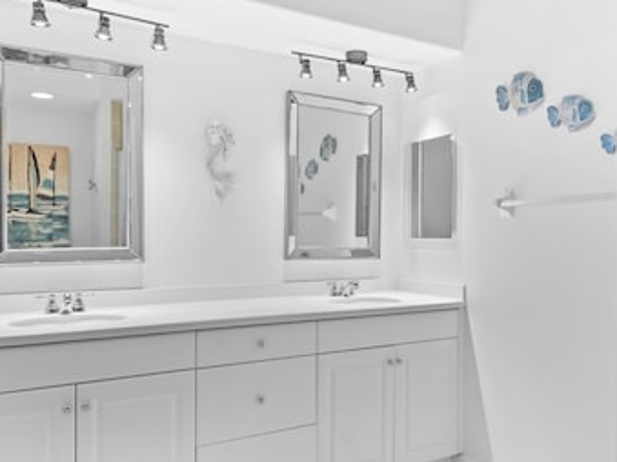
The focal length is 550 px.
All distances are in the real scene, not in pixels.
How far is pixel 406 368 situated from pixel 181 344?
1.15 m

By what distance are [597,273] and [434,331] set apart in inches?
34.2

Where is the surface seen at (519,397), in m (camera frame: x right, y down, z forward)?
(1.01, 0.80, 2.54)

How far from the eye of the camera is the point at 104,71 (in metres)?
2.65

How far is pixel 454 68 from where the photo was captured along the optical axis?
300 cm

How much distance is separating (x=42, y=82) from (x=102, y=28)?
1.43ft

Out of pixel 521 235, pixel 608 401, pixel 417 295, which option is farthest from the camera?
pixel 417 295

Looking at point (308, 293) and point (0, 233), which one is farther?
point (308, 293)

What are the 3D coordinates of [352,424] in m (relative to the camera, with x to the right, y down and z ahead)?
(0.21, 0.91, 2.53)

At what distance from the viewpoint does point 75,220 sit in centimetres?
259

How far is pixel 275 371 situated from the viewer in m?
2.37

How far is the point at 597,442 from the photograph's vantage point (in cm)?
218

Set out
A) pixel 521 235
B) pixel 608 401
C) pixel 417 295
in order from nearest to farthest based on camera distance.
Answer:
pixel 608 401 → pixel 521 235 → pixel 417 295

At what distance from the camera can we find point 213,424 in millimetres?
2212

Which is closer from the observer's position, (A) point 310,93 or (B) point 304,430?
(B) point 304,430

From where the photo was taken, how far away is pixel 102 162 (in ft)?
8.68

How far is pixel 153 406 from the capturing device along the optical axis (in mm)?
2089

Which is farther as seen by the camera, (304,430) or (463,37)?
(463,37)

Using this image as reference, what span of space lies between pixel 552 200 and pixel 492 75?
2.47 feet

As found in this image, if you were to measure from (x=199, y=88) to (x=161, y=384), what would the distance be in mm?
1533

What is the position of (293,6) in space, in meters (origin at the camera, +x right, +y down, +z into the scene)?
(-0.06, -1.00, 2.46)

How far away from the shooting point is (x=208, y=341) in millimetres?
2222

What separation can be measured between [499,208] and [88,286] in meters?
2.01
